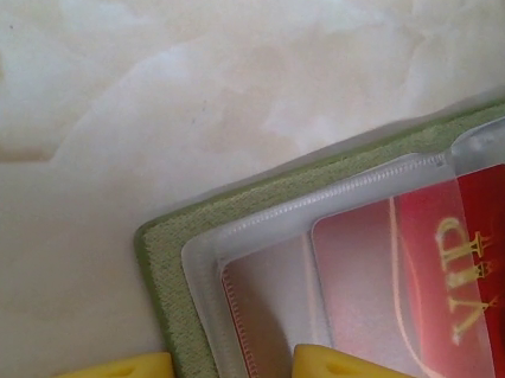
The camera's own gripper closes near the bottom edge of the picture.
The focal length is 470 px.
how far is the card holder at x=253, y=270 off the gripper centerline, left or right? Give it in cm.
Right by 0.5 centimeters.

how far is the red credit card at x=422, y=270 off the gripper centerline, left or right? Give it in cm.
Right by 4.6 centimeters.

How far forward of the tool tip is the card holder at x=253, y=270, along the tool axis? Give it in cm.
1.1 centimeters.

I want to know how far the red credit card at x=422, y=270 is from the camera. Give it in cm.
11.0 centimeters.

